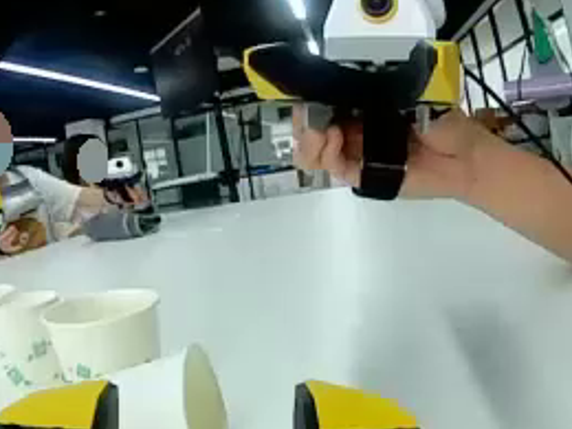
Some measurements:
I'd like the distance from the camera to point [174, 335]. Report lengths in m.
about 0.415 metres
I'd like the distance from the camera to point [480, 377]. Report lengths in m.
about 0.253 metres
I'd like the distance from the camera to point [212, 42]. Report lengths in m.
about 1.691 metres
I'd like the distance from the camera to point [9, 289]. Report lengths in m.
about 0.313 metres
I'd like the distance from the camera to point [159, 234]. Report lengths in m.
about 1.173 metres
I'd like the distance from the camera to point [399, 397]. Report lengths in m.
about 0.253 metres
